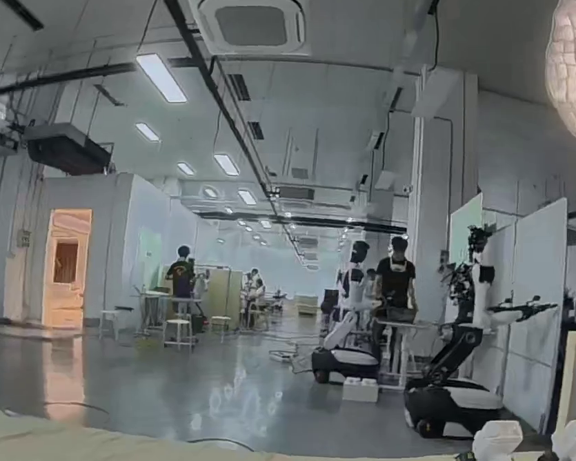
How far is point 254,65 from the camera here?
6.701m

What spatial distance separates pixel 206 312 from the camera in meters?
6.687

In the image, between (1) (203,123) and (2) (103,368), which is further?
(1) (203,123)

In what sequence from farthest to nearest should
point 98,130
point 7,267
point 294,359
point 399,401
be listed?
point 98,130 > point 7,267 > point 294,359 > point 399,401

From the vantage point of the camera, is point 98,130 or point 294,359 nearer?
point 294,359

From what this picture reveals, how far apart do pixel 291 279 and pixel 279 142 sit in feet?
9.431

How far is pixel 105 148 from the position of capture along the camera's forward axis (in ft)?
23.803

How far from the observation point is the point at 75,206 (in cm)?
697.9

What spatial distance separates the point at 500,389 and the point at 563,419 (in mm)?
2529

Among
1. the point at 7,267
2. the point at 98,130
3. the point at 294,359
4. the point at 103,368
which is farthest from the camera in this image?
the point at 98,130

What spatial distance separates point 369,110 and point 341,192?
1708 millimetres

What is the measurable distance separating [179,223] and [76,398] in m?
5.091

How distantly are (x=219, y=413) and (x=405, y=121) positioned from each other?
5848 mm

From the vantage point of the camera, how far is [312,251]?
7213mm

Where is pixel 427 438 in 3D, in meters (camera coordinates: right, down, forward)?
(0.944, 1.388, 2.270)

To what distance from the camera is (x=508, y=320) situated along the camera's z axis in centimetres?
230.7

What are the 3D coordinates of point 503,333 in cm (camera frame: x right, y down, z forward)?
(200.2, 88.4, 316.4)

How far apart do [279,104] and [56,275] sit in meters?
5.330

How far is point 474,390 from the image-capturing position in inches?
93.37

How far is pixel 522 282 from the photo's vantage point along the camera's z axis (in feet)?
9.544

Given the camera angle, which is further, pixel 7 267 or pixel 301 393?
pixel 7 267

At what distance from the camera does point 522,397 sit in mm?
2536

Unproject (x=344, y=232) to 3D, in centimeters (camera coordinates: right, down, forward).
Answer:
(103.5, 3.2, 721.6)
